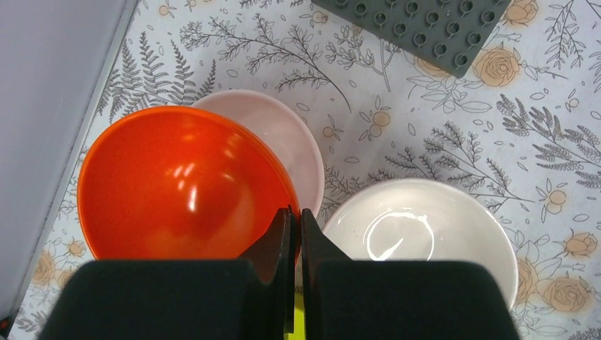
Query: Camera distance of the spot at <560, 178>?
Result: about 21.8 cm
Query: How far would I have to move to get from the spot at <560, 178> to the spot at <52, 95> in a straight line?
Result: about 43.9 cm
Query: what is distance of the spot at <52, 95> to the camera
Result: about 28.9 cm
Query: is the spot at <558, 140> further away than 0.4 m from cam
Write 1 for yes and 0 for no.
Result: 0
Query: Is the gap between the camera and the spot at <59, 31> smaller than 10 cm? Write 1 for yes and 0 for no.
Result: 0
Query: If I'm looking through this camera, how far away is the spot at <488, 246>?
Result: about 18.4 cm
